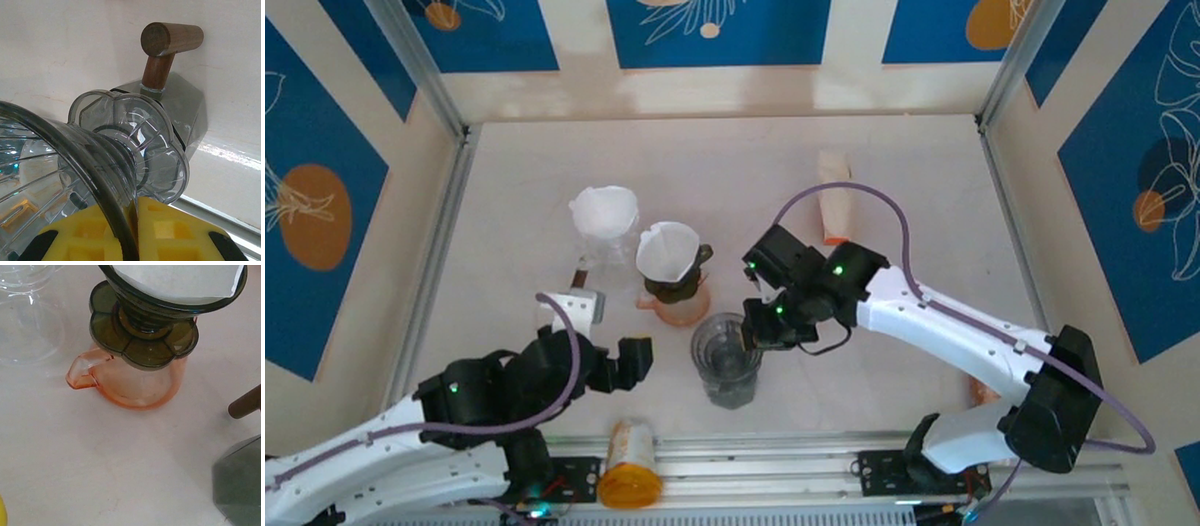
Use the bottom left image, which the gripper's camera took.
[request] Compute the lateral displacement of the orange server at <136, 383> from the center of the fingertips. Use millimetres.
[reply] left 17 millimetres
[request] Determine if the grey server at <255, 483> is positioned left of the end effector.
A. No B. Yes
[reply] A.
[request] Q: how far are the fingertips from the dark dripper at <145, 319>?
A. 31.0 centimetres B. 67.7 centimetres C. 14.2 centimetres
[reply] C.
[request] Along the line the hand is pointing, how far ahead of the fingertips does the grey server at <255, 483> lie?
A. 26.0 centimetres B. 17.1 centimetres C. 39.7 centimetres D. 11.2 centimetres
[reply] D.
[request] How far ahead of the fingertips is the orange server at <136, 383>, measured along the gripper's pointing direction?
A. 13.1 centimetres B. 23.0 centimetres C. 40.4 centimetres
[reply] B.
